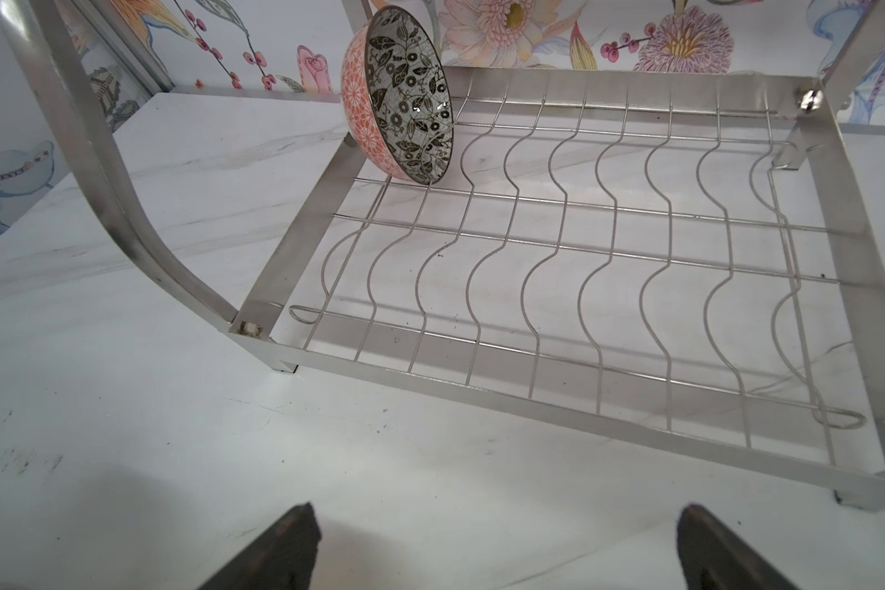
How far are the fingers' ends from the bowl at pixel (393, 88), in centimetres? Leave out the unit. 34.0
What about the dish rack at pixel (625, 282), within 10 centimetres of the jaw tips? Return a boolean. false
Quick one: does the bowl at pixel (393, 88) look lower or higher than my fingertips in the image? higher
